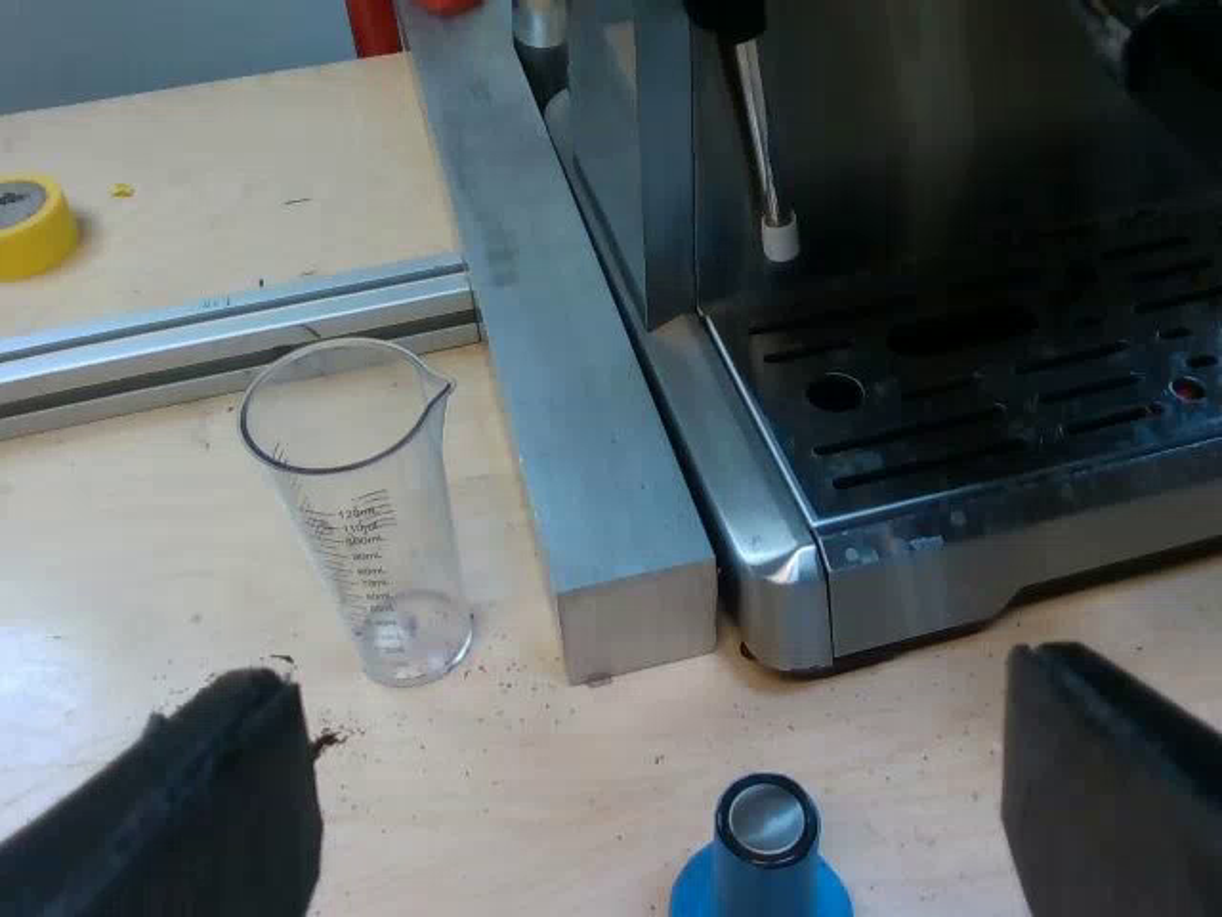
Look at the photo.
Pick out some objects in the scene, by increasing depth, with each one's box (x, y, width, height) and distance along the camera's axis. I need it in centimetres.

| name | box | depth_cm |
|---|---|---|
| blue suction cup | [670, 774, 183, 143] | 26.5 |
| clear plastic measuring cup | [239, 338, 233, 348] | 34.2 |
| rectangular metal bar | [397, 0, 319, 682] | 35.9 |
| silver espresso machine | [514, 0, 708, 672] | 42.2 |
| rectangular metal bar | [0, 262, 479, 175] | 46.5 |
| yellow tape roll | [0, 174, 78, 107] | 54.0 |

